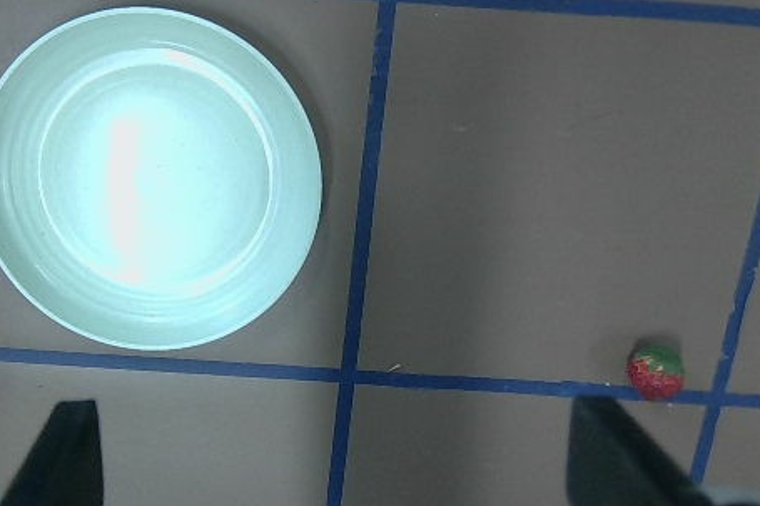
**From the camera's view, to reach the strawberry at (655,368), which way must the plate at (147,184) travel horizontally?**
right

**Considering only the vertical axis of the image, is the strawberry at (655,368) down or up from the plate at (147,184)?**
down

